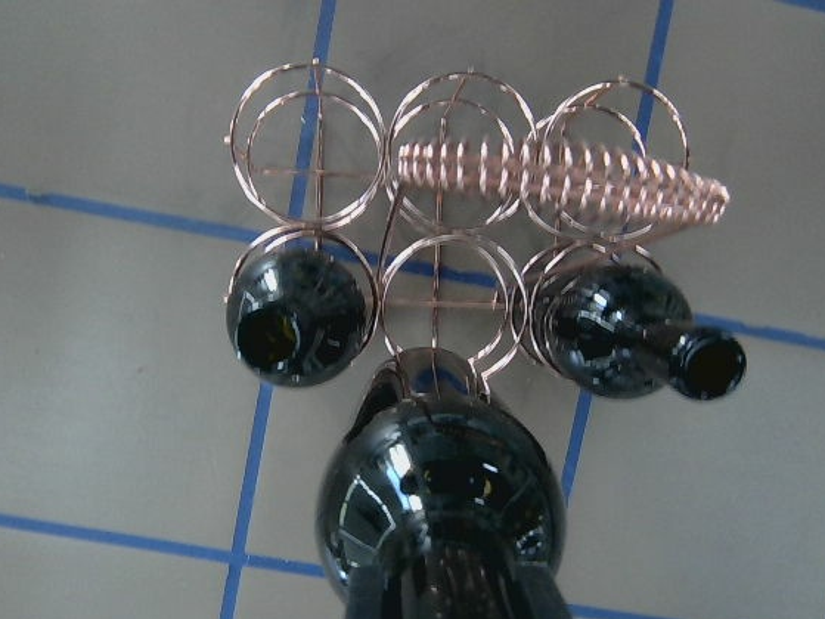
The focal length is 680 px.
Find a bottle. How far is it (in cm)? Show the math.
Location: (613, 325)
Edge pixels: (637, 397), (639, 267)
Apparent span = sqrt((639 - 637)^2 + (397 - 267)^2) = 130 px
True span: about 6.6 cm
Distance from the camera = focal length * true span / apparent span = 680 * 6.6 / 130 = 34.5 cm
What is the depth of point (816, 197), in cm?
50.4
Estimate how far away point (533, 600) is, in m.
0.134
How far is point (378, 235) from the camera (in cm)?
49.3
